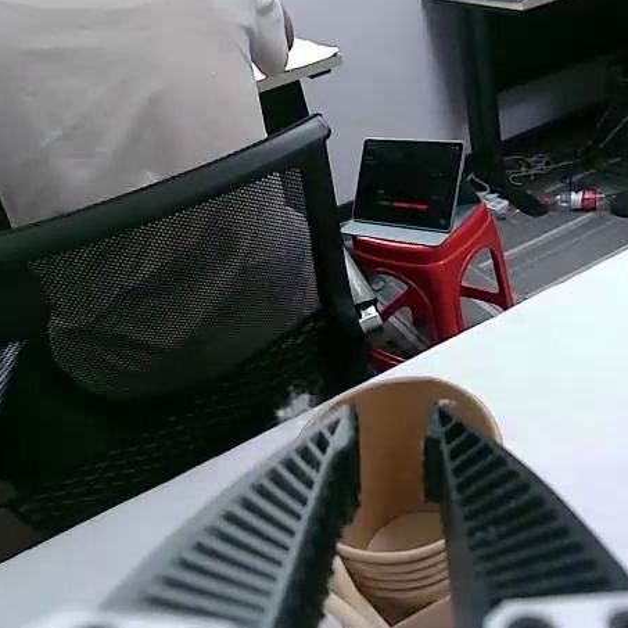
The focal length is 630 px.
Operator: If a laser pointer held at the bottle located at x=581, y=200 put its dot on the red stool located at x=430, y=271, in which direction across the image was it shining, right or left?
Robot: left
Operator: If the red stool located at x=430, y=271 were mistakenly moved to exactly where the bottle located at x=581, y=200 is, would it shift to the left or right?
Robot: right
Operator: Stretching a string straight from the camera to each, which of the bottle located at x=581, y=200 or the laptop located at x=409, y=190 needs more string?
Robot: the bottle
